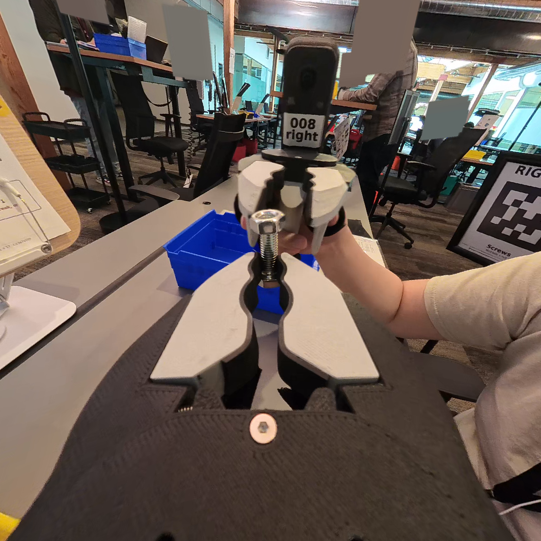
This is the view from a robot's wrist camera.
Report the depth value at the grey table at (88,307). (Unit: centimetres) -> 41.2cm
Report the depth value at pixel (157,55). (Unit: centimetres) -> 210.3cm
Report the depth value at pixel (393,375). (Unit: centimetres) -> 6.4cm
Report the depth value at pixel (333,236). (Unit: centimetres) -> 30.3cm
